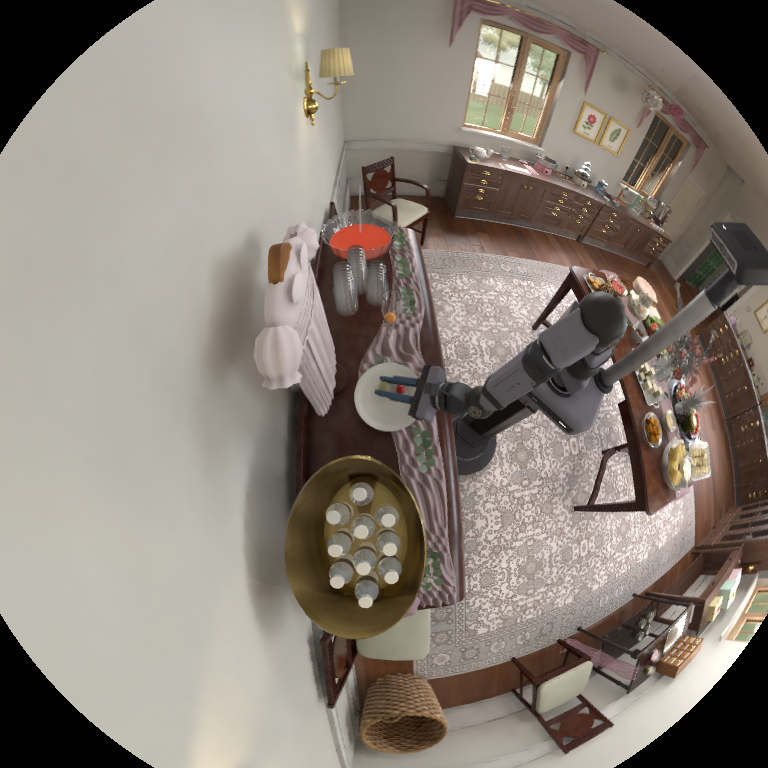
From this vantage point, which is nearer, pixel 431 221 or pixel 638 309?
pixel 638 309

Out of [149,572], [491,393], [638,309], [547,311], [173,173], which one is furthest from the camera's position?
[547,311]

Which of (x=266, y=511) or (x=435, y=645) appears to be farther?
(x=435, y=645)

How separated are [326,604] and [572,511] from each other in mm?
1947

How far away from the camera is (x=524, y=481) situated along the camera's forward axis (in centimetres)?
163.1

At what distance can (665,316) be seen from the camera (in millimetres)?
2443

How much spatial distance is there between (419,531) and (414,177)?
368.2 centimetres

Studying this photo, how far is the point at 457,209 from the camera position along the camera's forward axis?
2.600m

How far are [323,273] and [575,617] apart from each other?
2901 millimetres

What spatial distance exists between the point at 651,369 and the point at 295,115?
2229 mm

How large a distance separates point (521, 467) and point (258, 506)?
173.4 centimetres

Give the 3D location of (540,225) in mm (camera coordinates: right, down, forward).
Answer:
(2082, -2108, 2733)

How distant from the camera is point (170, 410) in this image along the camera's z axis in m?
0.270

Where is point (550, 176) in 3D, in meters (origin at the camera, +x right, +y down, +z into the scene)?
(2.012, -2.508, 2.127)

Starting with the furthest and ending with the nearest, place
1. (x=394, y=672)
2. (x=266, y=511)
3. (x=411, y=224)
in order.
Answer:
(x=411, y=224)
(x=394, y=672)
(x=266, y=511)

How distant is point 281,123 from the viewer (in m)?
0.509

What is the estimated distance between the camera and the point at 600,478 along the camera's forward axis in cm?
145.9

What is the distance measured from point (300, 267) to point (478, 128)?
350.7 cm

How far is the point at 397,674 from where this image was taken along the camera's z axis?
3.454 feet

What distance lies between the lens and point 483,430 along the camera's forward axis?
60.03 inches

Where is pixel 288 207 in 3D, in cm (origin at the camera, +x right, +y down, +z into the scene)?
(-31.6, -58.4, 72.2)

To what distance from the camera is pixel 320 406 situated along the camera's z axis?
0.690m

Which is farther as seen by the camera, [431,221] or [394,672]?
[431,221]
